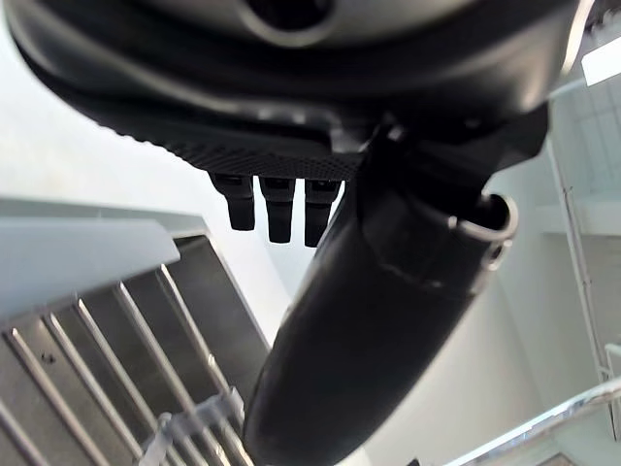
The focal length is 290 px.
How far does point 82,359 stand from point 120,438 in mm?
51

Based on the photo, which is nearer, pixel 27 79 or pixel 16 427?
pixel 16 427

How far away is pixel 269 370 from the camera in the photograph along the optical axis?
8.0 centimetres

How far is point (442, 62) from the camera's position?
4.2 centimetres

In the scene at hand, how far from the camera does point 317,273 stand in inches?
2.56

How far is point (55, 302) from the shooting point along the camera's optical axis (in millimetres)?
122

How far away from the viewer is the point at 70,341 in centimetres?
14.0

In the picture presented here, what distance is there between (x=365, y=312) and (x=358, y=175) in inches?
1.10

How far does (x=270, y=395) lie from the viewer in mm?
79

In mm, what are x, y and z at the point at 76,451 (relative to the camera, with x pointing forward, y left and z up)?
(128, 111, -93)

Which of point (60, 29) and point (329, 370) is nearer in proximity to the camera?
point (60, 29)

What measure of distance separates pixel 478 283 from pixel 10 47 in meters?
0.297

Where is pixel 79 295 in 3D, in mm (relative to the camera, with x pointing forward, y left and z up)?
(136, 113, -25)

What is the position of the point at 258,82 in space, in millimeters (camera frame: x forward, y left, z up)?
(45, 10, 25)

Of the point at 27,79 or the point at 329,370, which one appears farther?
the point at 27,79

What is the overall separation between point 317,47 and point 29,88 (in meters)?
0.251

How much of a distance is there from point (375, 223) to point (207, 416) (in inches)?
10.16

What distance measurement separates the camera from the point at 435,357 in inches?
2.59

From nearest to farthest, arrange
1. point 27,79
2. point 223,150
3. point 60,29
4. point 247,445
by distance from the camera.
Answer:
point 60,29
point 223,150
point 247,445
point 27,79

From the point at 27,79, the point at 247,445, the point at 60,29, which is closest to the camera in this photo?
the point at 60,29

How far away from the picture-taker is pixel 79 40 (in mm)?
41

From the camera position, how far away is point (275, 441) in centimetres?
8.3

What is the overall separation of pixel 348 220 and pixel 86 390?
0.169m
